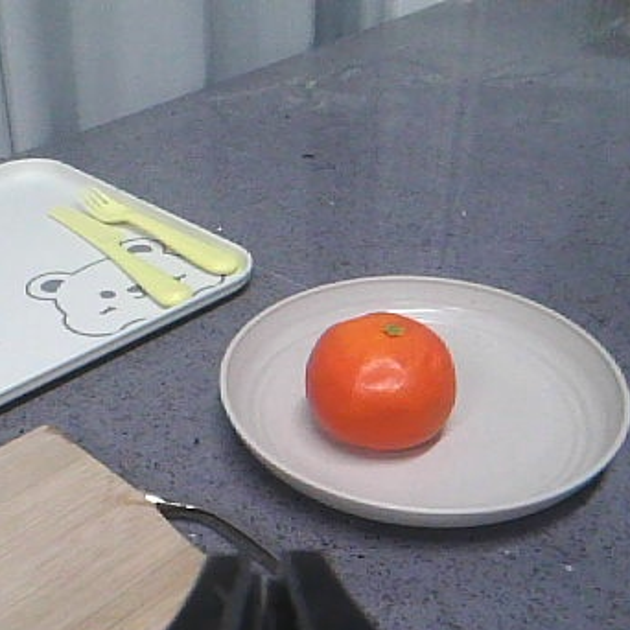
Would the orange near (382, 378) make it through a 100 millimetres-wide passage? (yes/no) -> yes
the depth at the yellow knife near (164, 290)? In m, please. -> I'd estimate 0.558 metres.
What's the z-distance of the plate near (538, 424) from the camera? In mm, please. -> Around 455 millimetres.
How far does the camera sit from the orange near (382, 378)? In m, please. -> The depth is 0.411 metres.
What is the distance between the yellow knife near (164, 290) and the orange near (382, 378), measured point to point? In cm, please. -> I'd say 19.6 centimetres.
